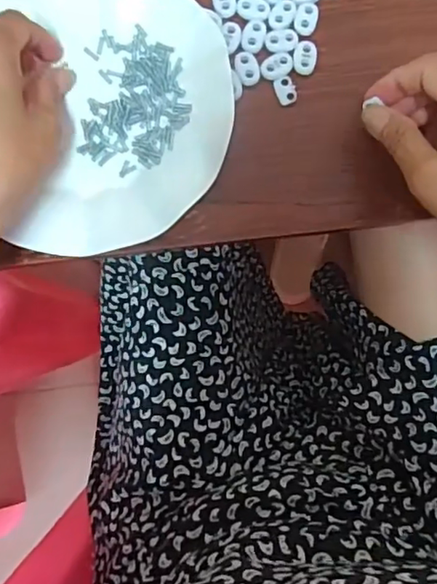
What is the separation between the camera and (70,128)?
37.2 cm

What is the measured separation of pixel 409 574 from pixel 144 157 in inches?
11.09

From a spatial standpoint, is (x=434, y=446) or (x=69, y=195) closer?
(x=69, y=195)

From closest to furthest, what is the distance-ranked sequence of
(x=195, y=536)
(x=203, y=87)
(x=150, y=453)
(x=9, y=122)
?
(x=9, y=122) < (x=203, y=87) < (x=195, y=536) < (x=150, y=453)

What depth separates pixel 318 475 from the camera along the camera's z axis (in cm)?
42.6

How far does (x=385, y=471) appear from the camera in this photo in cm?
43.1

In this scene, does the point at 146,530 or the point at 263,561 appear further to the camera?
the point at 146,530

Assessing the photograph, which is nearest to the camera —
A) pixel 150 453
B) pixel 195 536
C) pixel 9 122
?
pixel 9 122

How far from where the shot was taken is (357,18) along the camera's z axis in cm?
37.3

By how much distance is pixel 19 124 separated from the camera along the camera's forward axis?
1.022 feet

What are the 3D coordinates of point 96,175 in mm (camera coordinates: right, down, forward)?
(-77, -76, 368)

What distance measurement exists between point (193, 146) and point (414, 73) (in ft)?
0.461

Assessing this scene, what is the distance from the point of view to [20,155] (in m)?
0.311

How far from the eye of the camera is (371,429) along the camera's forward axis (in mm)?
452

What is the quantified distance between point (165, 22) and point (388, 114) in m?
0.158

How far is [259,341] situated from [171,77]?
0.959ft

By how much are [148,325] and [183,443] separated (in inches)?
3.84

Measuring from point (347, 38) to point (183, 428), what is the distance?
31.6 cm

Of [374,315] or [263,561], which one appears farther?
[374,315]

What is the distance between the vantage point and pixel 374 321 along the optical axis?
477mm

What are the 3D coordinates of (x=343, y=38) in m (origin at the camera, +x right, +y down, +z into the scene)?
(0.086, -0.174, 0.372)

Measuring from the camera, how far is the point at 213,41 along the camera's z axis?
352 millimetres

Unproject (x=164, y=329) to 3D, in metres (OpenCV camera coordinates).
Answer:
(-0.042, 0.029, 0.458)
